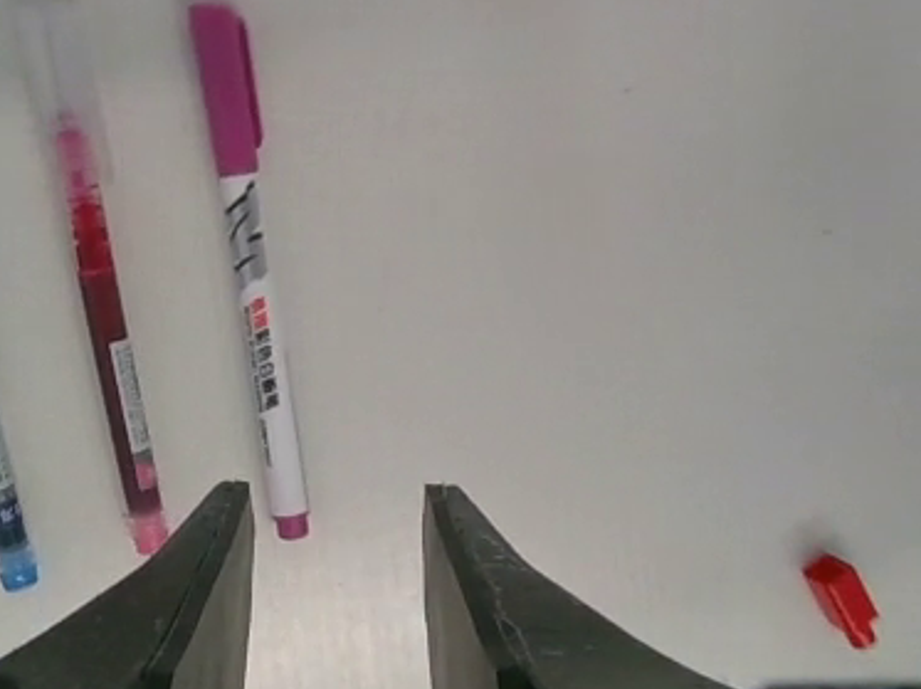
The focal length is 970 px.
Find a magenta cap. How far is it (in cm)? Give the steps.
Location: (220, 33)
Edges: (214, 2), (244, 175)
Span in pixels = sqrt((244 - 214)^2 + (175 - 2)^2) = 176 px
Real span: about 4.2 cm
Depth = focal length * real span / span in pixels = 970 * 4.2 / 176 = 23.1 cm
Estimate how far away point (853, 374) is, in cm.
31.1
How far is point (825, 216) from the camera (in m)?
0.297
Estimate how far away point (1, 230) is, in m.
0.241
